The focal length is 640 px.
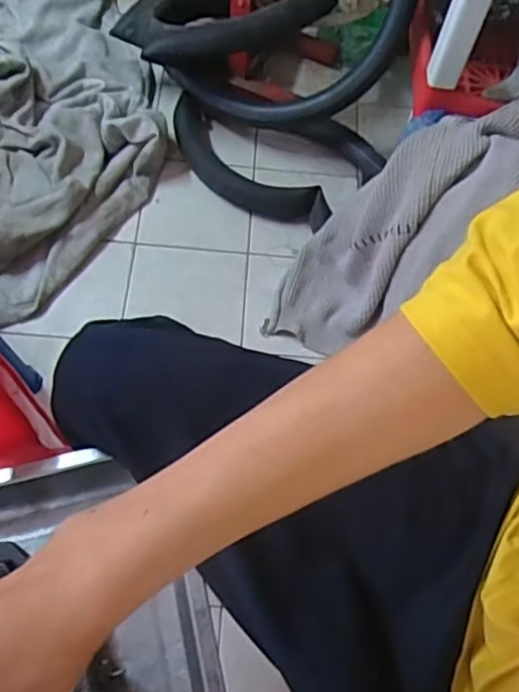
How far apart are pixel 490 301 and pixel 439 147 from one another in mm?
707

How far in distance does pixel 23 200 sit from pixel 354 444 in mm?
1036

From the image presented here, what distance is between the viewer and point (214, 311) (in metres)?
1.151

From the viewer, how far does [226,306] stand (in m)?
1.154

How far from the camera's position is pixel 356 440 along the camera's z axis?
0.283 metres

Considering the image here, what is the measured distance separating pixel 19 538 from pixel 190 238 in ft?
2.523

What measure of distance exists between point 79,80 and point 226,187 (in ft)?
1.246

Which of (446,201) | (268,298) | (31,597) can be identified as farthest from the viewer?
(268,298)

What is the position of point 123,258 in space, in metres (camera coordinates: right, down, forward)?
(-0.245, -0.156, 1.162)

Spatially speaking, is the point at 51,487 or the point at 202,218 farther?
the point at 202,218

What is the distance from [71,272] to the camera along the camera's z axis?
113.3cm

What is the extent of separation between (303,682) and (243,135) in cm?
110.8

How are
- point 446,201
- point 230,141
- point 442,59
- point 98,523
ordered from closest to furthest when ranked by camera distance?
point 98,523, point 446,201, point 442,59, point 230,141

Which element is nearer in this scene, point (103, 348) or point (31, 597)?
point (31, 597)

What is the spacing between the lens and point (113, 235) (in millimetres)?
1174

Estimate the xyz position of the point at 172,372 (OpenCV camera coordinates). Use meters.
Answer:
(-0.063, 0.019, 0.462)

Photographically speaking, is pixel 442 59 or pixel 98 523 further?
pixel 442 59

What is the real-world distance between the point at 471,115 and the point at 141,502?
3.341 ft

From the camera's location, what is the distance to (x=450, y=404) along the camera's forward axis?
302mm

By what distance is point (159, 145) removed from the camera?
1204 millimetres

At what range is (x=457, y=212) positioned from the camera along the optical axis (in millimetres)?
865

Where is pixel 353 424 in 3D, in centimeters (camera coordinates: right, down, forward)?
(4.1, 3.5, 27.9)

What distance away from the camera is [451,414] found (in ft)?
1.007
